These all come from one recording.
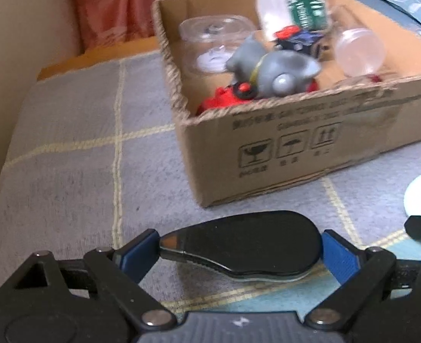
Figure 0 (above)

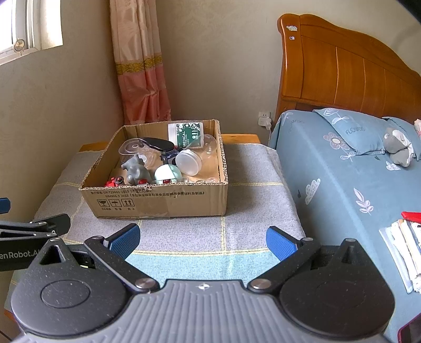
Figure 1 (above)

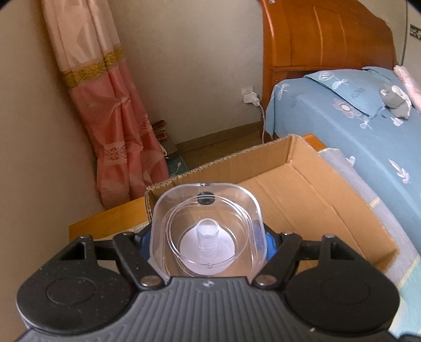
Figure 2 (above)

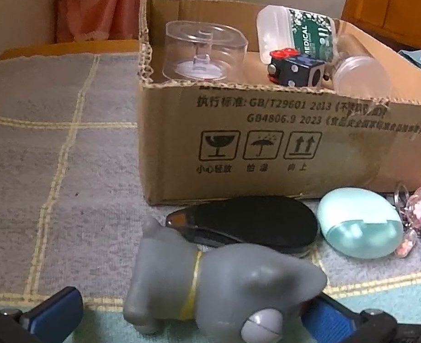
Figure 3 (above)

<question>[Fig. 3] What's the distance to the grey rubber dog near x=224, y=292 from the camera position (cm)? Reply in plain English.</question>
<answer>I'd say 10.6 cm.</answer>
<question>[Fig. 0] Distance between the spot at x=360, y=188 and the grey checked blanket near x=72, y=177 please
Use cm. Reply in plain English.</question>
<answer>approx 22.7 cm</answer>
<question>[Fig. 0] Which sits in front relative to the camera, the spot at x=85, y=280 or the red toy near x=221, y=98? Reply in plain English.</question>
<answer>The spot at x=85, y=280 is the nearer one.</answer>
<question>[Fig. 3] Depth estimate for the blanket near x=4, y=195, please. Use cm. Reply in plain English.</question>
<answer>18.3 cm.</answer>
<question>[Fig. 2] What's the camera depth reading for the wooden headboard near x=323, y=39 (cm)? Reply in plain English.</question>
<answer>Around 77.6 cm.</answer>
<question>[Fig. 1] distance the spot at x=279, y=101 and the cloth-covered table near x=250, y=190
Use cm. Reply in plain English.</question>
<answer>Just about 87.9 cm.</answer>
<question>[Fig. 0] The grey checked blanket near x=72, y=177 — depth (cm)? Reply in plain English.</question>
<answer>About 21.6 cm from the camera.</answer>
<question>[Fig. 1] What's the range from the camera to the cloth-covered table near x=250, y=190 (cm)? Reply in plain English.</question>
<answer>It's about 38.7 cm away.</answer>
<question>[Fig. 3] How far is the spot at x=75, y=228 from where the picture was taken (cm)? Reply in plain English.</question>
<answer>17.6 cm, roughly.</answer>
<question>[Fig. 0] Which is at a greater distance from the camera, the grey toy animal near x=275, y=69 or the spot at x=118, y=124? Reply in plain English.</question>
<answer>Probably the spot at x=118, y=124.</answer>
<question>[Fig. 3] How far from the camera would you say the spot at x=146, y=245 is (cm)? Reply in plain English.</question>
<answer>It's about 12.7 cm away.</answer>
